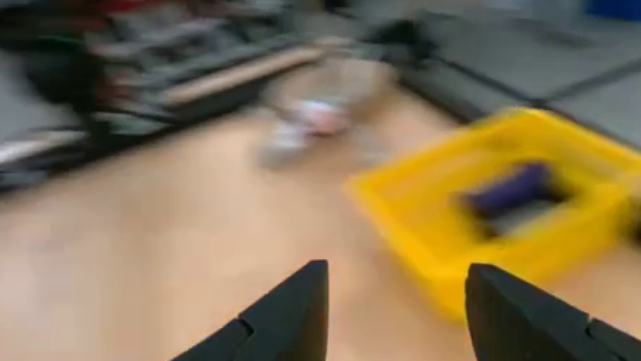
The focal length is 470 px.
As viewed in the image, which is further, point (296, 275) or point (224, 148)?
point (224, 148)

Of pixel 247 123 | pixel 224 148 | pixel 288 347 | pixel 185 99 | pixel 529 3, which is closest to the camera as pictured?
pixel 288 347

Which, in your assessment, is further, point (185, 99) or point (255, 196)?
point (185, 99)

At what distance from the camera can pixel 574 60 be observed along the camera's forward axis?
248.1 cm

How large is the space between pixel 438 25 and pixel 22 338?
11.809ft

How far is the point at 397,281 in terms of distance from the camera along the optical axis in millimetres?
311

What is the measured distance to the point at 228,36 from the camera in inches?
85.08

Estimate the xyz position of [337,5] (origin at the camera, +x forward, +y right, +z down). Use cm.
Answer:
(341.5, 13.2, -127.4)

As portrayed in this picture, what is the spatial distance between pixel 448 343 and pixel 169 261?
242mm

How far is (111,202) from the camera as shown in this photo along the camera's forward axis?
0.51 meters

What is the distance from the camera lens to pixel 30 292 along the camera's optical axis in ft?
1.34

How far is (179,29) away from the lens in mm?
2100

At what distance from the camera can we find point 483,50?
288.6cm

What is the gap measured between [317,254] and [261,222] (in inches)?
2.95

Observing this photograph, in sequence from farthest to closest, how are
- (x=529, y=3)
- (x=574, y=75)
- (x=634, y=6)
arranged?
(x=529, y=3) → (x=634, y=6) → (x=574, y=75)

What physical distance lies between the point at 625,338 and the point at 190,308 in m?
0.32

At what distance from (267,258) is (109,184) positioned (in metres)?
0.28

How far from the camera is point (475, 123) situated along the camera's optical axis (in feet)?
1.42

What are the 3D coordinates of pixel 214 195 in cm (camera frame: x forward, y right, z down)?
(46.8, -10.4, 1.5)

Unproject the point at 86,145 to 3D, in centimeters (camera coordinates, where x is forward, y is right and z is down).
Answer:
(59.5, -28.9, -4.3)

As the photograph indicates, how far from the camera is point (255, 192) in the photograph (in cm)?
45.4

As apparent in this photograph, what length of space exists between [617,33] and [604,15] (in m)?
0.25

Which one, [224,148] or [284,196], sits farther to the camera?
[224,148]
